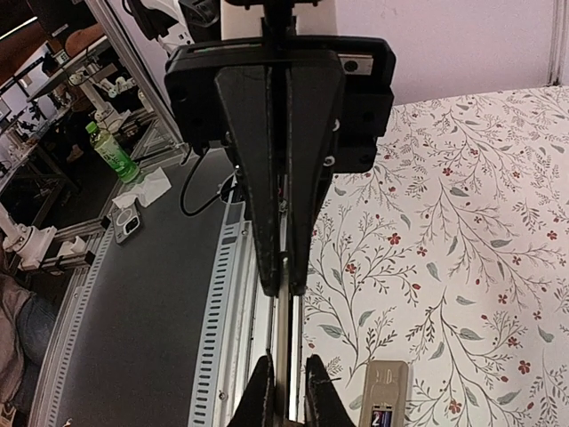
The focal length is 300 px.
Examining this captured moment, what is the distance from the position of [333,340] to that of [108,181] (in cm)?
283.6

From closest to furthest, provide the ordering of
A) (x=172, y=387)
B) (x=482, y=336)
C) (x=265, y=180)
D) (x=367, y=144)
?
(x=265, y=180) < (x=367, y=144) < (x=482, y=336) < (x=172, y=387)

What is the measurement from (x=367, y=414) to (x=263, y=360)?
267mm

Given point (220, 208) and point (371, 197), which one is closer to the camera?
point (371, 197)

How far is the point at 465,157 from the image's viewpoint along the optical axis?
46.6cm

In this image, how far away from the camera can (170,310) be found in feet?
1.544

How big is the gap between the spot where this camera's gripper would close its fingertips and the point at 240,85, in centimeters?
9.9

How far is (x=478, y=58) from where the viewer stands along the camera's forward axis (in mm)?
553

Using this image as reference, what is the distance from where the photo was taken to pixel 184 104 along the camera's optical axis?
118 millimetres

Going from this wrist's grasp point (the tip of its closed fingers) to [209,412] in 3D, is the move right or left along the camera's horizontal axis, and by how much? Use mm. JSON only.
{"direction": "left", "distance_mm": 104}

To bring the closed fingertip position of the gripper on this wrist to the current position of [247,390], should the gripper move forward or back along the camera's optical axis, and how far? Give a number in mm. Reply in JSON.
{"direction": "back", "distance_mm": 22}

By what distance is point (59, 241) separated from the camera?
2.484 feet

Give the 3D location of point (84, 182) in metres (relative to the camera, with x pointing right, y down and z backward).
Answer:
(-2.200, -0.311, -2.815)

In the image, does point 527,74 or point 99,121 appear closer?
point 527,74

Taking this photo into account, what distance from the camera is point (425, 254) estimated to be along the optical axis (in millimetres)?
387

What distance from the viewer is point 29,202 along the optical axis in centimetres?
252.9

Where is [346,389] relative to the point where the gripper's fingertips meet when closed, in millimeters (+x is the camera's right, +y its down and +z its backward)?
(70, 158, -218)

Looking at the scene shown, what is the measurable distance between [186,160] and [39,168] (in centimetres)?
306.0

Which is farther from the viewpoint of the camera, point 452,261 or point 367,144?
point 452,261

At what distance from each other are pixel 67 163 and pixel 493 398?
398.1 centimetres

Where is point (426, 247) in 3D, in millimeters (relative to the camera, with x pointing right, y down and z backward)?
(198, 51, -393)

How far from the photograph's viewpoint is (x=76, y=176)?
3009 mm

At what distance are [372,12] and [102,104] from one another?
1081 millimetres

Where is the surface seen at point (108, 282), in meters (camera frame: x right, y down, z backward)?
(-0.388, 0.155, -0.572)

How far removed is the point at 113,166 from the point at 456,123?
2.880 feet

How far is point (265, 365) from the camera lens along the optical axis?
0.275 ft

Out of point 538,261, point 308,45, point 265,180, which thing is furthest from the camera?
point 538,261
